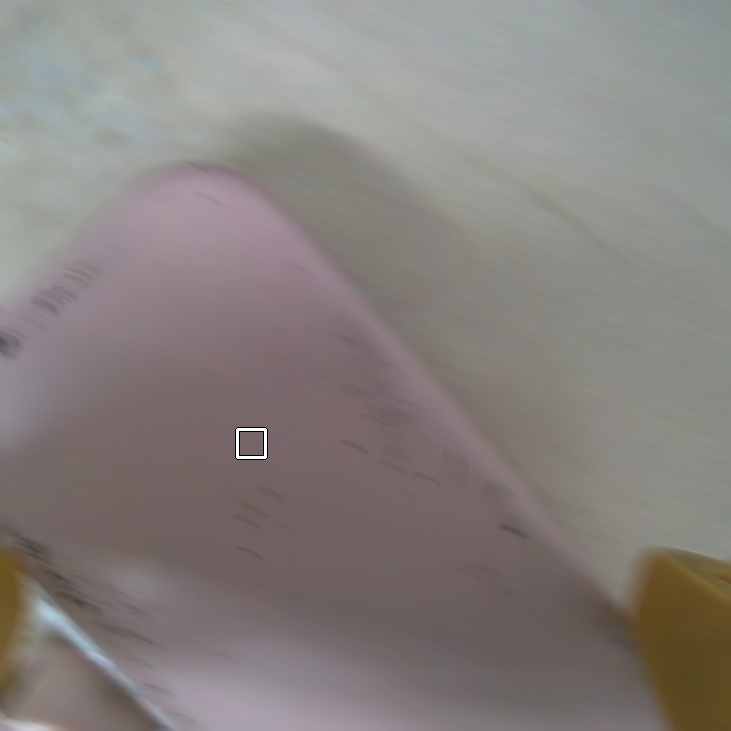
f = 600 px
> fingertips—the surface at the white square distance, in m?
0.025
